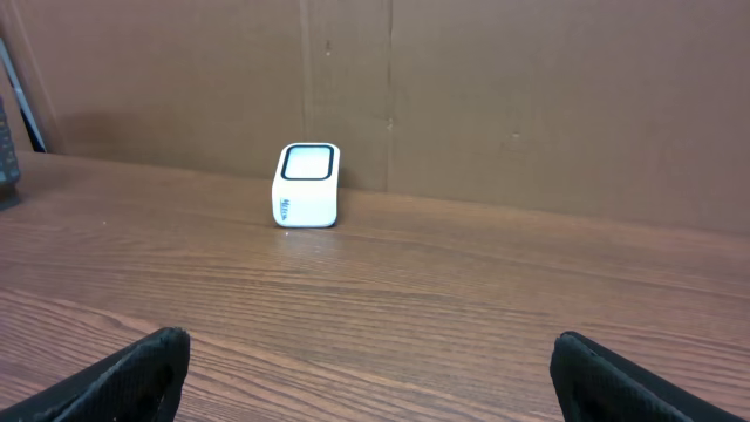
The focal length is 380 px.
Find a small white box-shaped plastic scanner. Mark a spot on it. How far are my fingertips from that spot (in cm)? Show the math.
Where the fingertips would meet: pixel (370, 349), depth ≈ 9.5 cm
Small white box-shaped plastic scanner: pixel (306, 181), depth ≈ 52.4 cm
Ahead = object depth - fingertip depth = 52.4 - 9.5 = 42.9 cm
Right of the fingertips ≈ -8.9 cm
Down from the fingertips ≈ -7.4 cm
Total distance = √(ahead² + right² + down²) = √(42.9² + (-8.9)² + (-7.4)²) = 44.4 cm
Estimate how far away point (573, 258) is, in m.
0.47
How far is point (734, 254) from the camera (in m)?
0.48
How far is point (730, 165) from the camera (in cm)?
49.9
